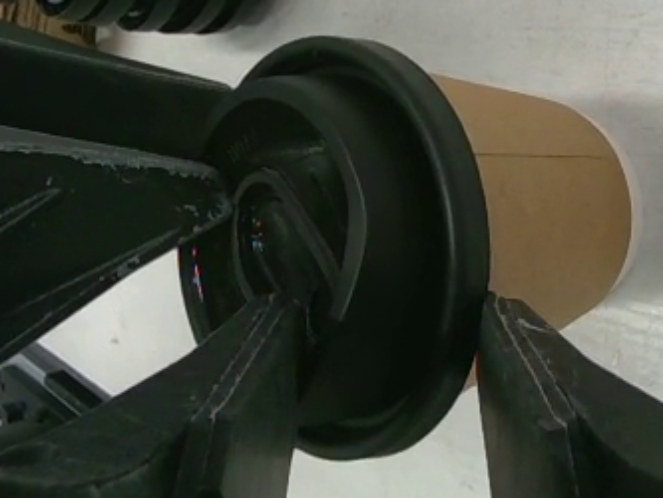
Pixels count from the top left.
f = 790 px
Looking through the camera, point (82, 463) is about 7.4 cm away.
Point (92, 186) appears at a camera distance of 17.0 cm.
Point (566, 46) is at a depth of 21.9 cm.
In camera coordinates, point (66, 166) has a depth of 16.7 cm.
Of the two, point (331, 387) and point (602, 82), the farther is point (602, 82).
